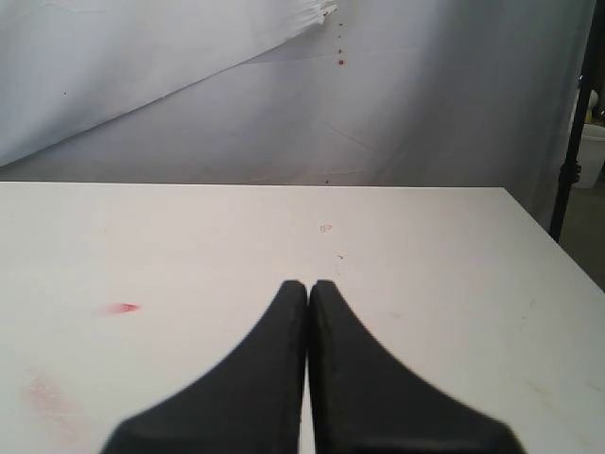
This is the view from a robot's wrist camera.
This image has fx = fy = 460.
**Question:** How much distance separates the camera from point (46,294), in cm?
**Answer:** About 47.1 cm.

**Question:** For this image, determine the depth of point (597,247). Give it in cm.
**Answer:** 221.7 cm or so.

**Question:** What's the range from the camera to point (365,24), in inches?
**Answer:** 35.6 in.

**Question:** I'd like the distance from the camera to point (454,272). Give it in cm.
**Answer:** 52.1 cm.

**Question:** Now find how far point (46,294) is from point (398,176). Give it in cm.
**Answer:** Approximately 75.9 cm.

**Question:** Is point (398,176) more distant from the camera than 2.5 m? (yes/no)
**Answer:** No.

